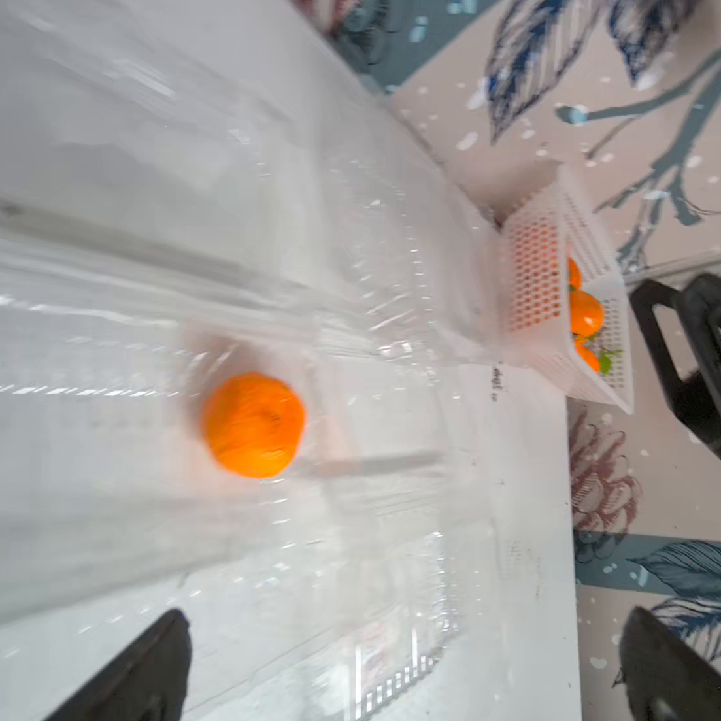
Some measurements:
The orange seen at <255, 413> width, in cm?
Probably around 5.7 cm.
